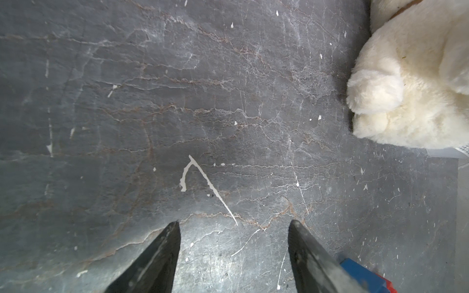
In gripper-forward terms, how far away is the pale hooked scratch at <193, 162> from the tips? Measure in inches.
1.7
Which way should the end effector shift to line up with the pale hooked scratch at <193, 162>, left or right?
left
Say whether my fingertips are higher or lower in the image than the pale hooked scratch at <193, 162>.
lower
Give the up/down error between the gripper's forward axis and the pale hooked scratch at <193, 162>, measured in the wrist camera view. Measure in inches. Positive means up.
0.7
